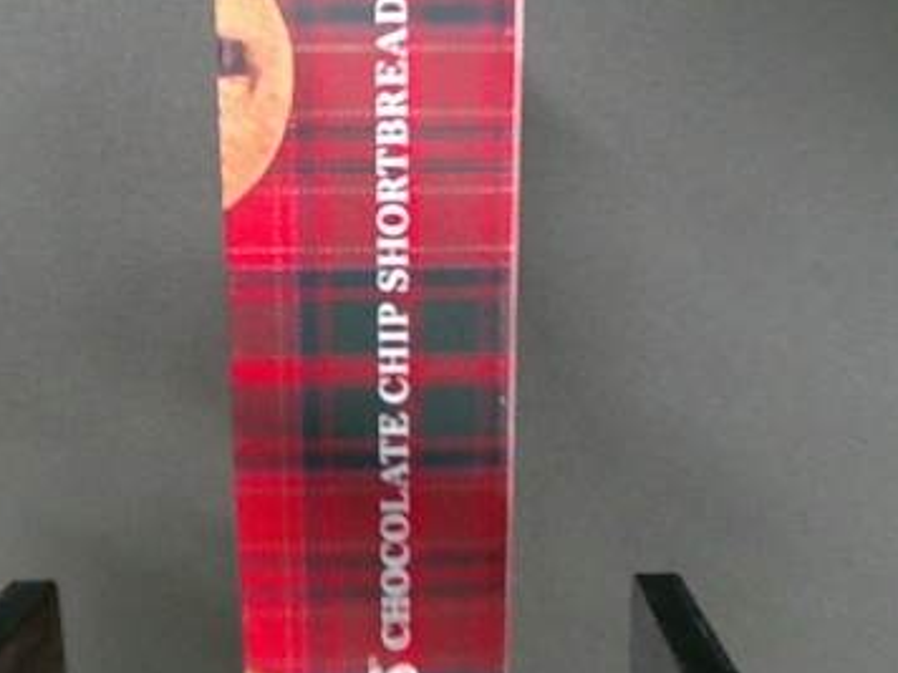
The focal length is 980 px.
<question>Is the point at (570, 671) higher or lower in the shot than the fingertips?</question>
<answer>The point at (570, 671) is lower in the shot.</answer>
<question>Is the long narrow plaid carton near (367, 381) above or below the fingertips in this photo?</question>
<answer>In the photo, the long narrow plaid carton near (367, 381) is above the fingertips.</answer>
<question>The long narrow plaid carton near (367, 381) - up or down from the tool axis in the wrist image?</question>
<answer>Up, in the camera frame.</answer>
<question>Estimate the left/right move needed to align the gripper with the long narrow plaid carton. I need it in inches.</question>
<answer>Probably 0.2 inches right.</answer>
